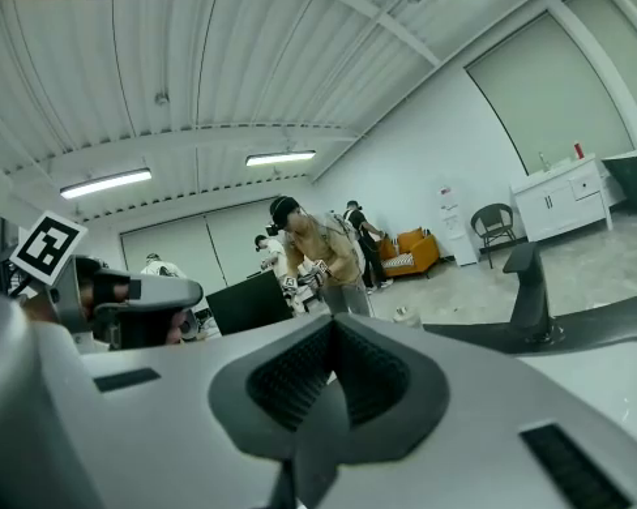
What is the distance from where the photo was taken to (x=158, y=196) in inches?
117.19

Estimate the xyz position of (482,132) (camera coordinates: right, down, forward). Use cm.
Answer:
(217.5, -153.6, 177.5)

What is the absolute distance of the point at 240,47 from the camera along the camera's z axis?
1078 mm

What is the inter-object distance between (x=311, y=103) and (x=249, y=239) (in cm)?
298.5

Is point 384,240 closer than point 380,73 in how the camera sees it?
No

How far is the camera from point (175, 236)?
348.4 cm

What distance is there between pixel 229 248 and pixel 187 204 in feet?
4.029

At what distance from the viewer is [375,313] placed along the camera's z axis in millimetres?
2458

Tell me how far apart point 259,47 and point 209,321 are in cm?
418.2

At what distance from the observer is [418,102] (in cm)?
223.3

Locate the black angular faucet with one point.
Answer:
(526, 293)

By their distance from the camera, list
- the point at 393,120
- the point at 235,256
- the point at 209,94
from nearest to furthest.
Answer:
the point at 209,94 → the point at 393,120 → the point at 235,256

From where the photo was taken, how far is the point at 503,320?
1152 millimetres

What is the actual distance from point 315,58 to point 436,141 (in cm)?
206.5

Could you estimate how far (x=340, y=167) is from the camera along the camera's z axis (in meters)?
3.976

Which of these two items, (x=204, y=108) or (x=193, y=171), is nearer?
(x=204, y=108)

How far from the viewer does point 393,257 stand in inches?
129.45

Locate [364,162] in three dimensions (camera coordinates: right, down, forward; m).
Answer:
(0.890, -1.766, 3.452)
